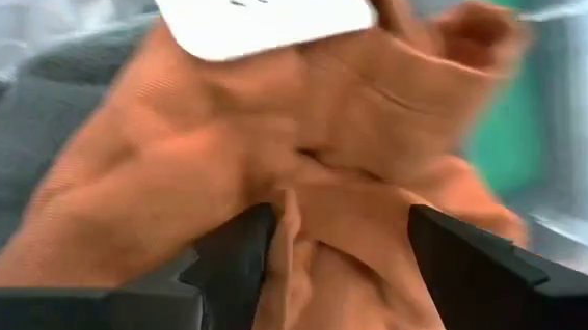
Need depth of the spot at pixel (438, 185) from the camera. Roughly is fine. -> 4 inches
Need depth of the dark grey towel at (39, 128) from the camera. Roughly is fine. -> 5 inches
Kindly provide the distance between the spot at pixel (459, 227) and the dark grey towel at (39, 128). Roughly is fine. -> 6 inches
